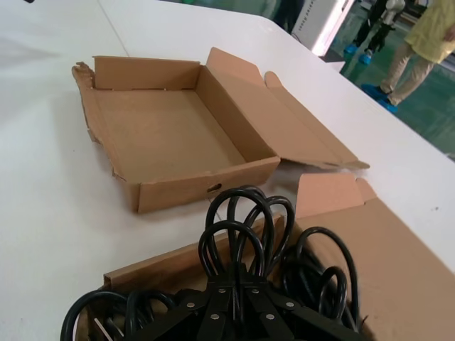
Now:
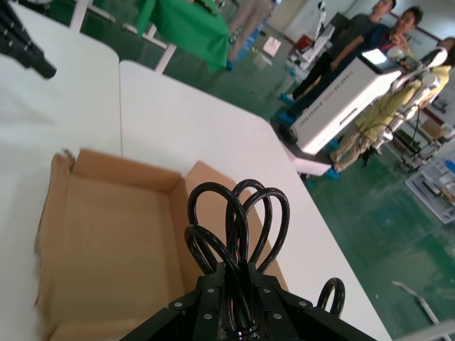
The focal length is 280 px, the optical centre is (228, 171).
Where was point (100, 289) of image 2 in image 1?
[166, 172]
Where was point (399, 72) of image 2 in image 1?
out of view
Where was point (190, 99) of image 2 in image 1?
[180, 12]
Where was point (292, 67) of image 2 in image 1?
out of view
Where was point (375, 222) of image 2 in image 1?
[406, 106]
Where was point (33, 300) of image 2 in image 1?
[109, 187]
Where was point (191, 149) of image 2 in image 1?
[201, 53]
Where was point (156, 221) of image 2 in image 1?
[193, 113]
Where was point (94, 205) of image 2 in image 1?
[129, 110]
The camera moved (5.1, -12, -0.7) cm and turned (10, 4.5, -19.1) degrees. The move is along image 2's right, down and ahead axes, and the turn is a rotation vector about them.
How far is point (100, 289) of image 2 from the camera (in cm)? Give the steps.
Same point in image 1: (166, 172)
Lens distortion: small
With the camera's turn undone = (166, 172) rotated by (-10, -4.5, 19.1) degrees = (137, 196)
Parallax in y = 196 - 289 = -93 px
Pixels from centre = 196 - 171 = 25 px
Depth = (focal length · move down - pixels from centre · move ahead) / parallax = (280 · (-12) - 25 · (-0.7)) / (-93) = (-3360 - (-17.5)) / (-93) = -3342.5 / (-93) = 35.9 cm
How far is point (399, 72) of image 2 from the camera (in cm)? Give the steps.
Same point in image 1: out of view, so can't triangulate
Depth ≈ 194.8 cm
